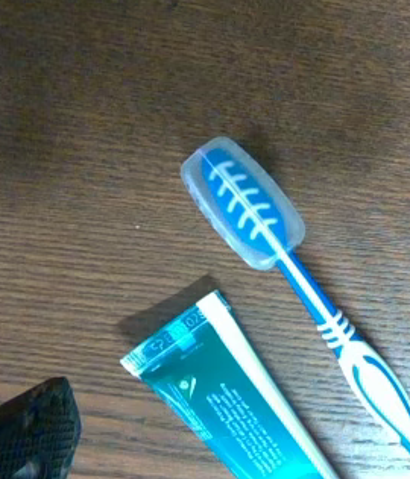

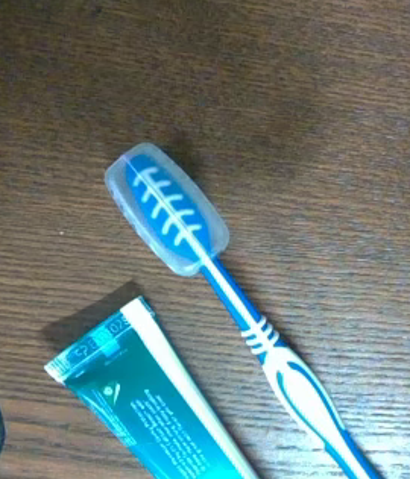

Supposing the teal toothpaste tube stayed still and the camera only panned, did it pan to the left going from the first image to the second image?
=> No
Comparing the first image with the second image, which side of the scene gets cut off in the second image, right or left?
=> Left
